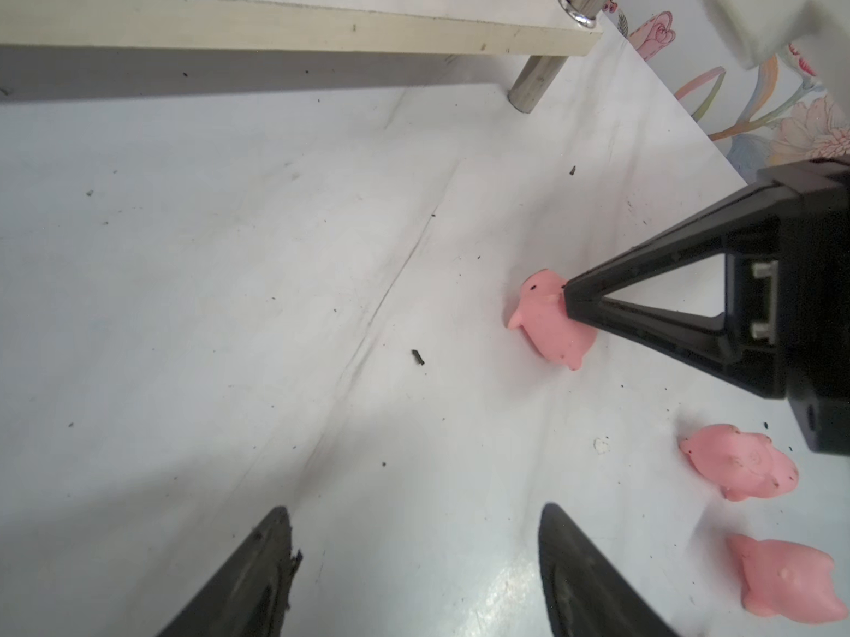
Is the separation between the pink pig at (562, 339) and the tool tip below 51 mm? No
